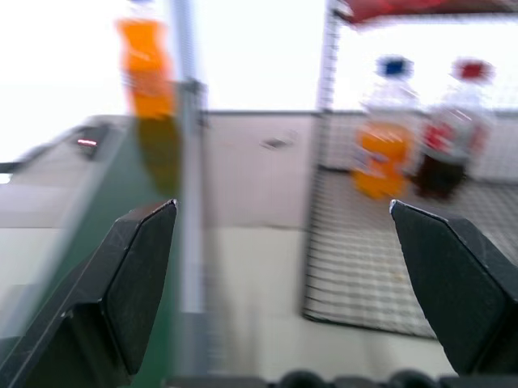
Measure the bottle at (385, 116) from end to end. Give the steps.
Actual size ≈ 15.7 cm
Edges: (376, 198), (393, 58)
Apparent size = √((393 − 376)² + (198 − 58)²) = 141 px
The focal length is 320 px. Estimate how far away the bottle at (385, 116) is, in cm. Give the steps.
Depth = focal length × actual size ÷ apparent size = 320 × 15.7 ÷ 141 = 35.6 cm
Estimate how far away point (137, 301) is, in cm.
7.1
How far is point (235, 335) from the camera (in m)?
0.241
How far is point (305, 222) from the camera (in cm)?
35.9
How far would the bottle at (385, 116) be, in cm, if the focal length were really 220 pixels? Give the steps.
Depth = focal length × actual size ÷ apparent size = 220 × 15.7 ÷ 141 = 24.5 cm
